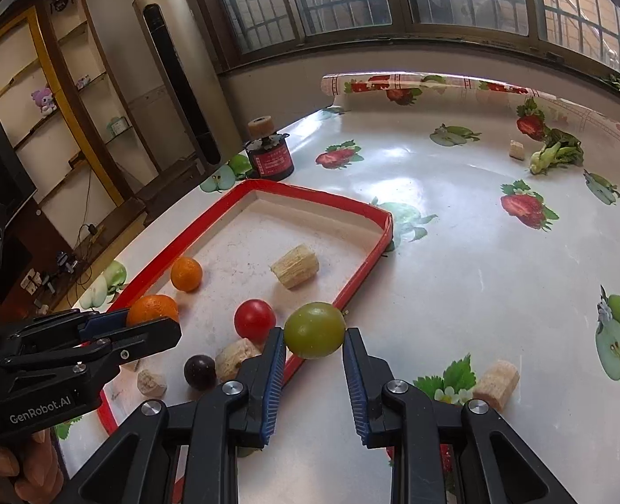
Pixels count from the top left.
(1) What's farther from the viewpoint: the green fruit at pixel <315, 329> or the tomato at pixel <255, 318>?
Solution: The tomato
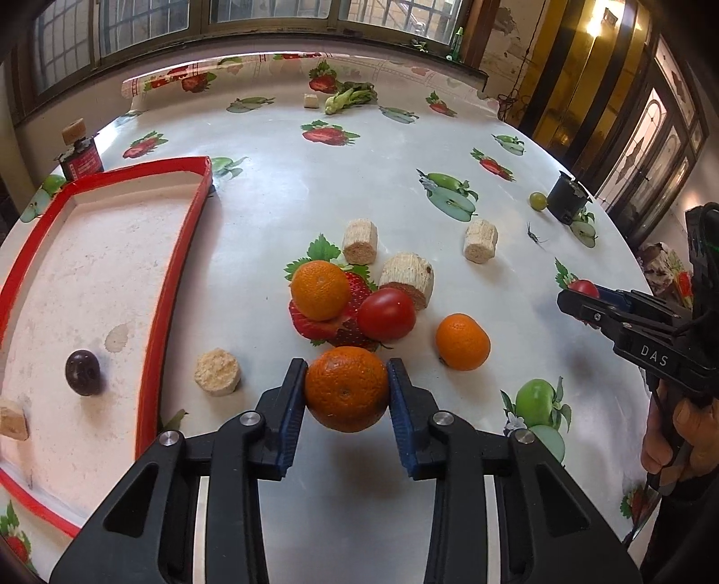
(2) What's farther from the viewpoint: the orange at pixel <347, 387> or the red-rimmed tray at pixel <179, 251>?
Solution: The red-rimmed tray
